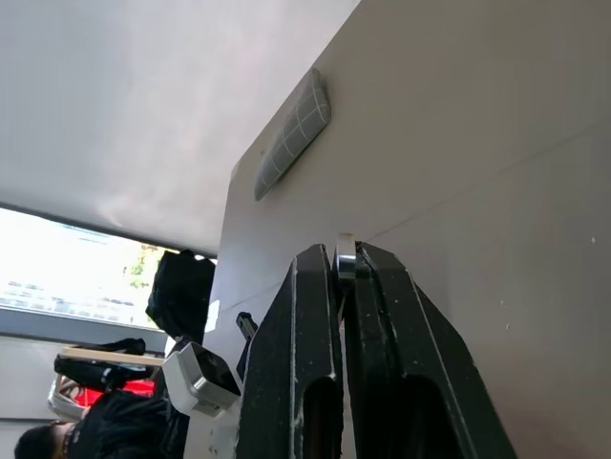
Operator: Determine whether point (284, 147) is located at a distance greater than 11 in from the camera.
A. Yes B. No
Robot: A.
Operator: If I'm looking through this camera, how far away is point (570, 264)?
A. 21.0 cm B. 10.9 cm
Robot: A.
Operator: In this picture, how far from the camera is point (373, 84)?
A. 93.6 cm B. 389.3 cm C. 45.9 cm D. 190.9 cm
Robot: C.
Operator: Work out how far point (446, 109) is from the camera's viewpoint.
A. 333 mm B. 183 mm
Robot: A.
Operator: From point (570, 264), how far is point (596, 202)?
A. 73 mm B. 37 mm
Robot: B.
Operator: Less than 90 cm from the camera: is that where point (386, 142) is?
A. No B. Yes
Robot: B.
